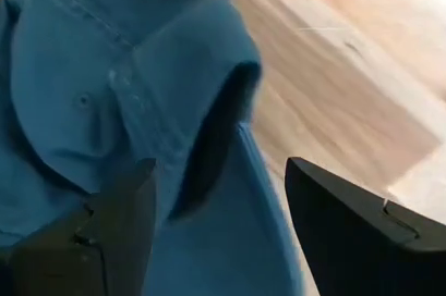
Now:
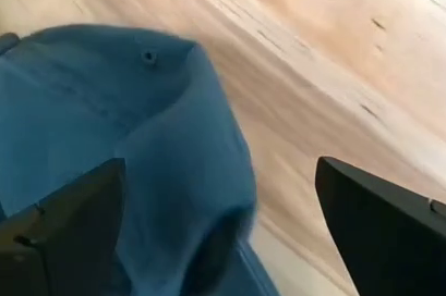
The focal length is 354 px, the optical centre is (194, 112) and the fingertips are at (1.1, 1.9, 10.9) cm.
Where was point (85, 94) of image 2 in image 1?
[102, 20]
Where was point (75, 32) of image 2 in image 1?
out of view
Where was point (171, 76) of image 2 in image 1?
[184, 2]
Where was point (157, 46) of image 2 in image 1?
out of view
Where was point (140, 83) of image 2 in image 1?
[155, 9]
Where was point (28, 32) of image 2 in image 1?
out of view
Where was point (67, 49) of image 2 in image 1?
out of view
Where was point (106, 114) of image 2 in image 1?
[118, 40]
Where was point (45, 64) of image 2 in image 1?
out of view
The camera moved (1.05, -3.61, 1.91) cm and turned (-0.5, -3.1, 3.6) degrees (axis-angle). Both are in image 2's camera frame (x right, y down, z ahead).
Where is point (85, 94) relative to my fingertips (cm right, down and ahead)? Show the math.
Same point in image 1: (102, 20)
Lens distortion: small
With the camera's turn undone = (102, 20) rotated by (0.5, 3.1, -3.6) degrees = (116, 23)
Parallax in y = 23 - 94 = -71 px
Pixels from centre = 23 - 112 = -89 px
Depth = (focal length × move down - pixels from centre × move ahead) / parallax = (354 × (-3.61) - (-89) × 1.91) / (-71) = (-1277.94 - (-169.99)) / (-71) = -1107.95 / (-71) = 15.6 cm
Right of the camera = (x - centre x) × depth / focal length = (85 - 194) × 15.6 / 354 = -4.8 cm
Down from the camera = (y - centre y) × depth / focal length = (94 - 112) × 15.6 / 354 = -0.8 cm
From the fingertips = (right, down, depth) - fingertips = (-4.8, -0.8, 15.6) - (1.1, 1.9, 10.9) = (-5.9, -2.7, 4.7) cm
If I closed now, would that point be between the fingertips? no
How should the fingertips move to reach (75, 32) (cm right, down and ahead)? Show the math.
Same point in image 1: out of view, so can't triangulate
Depth by eye ≈ 15.2 cm
Right of the camera = (x - centre x) × depth / focal length = (75 - 194) × 15.2 / 354 = -5.1 cm
Down from the camera = (y - centre y) × depth / focal length = (32 - 112) × 15.2 / 354 = -3.4 cm
From the fingertips = (right, down, depth) - fingertips = (-5.1, -3.4, 15.2) - (1.1, 1.9, 10.9) = (-6.2, -5.3, 4.3) cm
If I closed now, would that point be between the fingertips? no
